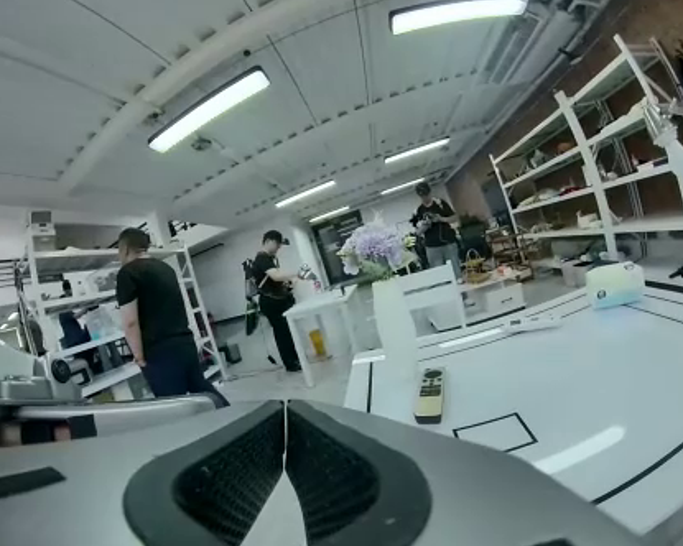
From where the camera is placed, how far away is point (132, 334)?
100.3 centimetres

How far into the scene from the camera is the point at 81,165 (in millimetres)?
1523

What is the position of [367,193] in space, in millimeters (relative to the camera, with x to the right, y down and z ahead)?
(584, -1679, 5235)

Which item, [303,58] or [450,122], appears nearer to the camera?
[303,58]

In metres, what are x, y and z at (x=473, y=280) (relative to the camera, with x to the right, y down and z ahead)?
(1.431, 0.075, 2.657)

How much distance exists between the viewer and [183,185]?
3170 mm

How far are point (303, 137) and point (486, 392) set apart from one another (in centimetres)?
360.2

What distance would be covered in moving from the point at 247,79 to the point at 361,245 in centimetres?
180.0

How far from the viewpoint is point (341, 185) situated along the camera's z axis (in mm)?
5126

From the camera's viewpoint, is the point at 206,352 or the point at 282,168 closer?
the point at 206,352

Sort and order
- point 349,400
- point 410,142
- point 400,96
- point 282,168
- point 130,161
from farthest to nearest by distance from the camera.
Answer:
point 410,142, point 282,168, point 400,96, point 130,161, point 349,400

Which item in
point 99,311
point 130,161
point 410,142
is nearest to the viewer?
point 99,311

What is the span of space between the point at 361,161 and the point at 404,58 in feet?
8.963

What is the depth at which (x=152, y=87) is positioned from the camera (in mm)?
1314

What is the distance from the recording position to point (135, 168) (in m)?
2.214

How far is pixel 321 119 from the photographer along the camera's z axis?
9.942ft

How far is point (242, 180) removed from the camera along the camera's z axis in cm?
380.9

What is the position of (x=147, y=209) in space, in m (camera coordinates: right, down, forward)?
(-2.852, -0.991, 2.958)

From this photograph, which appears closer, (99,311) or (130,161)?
(99,311)

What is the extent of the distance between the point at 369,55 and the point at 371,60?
9.0cm

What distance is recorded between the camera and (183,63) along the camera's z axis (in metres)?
1.268

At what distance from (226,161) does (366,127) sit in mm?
2157

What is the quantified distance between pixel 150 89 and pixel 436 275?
2503mm
